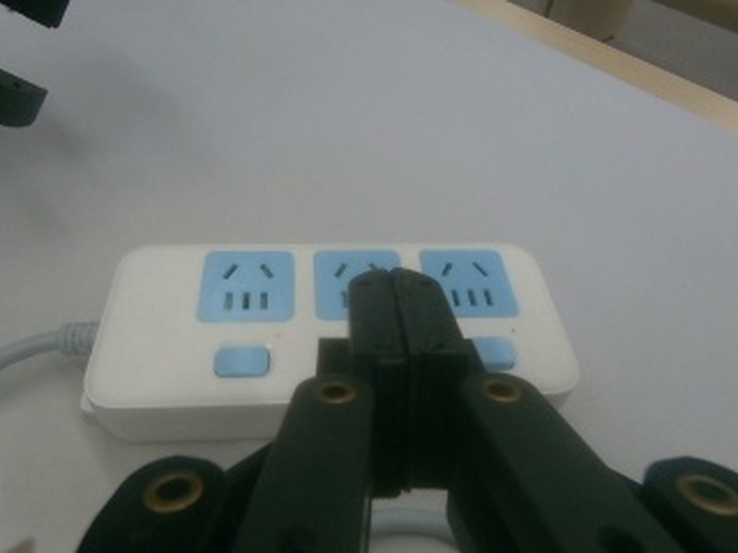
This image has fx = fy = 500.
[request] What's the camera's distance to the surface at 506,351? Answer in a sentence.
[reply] The z-distance from the camera to the surface at 506,351 is 175 mm.
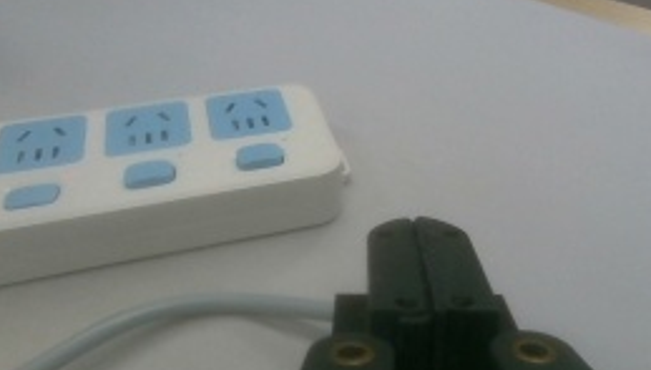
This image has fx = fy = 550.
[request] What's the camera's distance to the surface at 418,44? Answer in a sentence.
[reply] The z-distance from the camera to the surface at 418,44 is 353 mm.
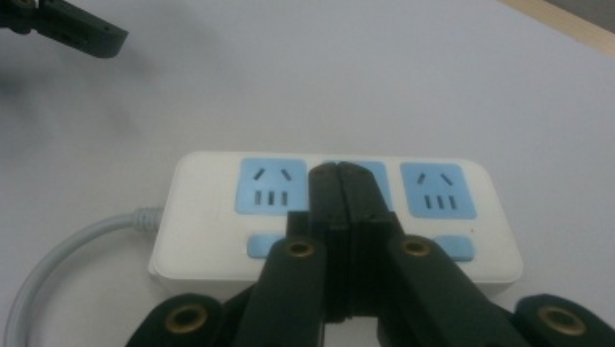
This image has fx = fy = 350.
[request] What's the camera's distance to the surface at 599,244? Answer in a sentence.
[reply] The z-distance from the camera to the surface at 599,244 is 200 mm.
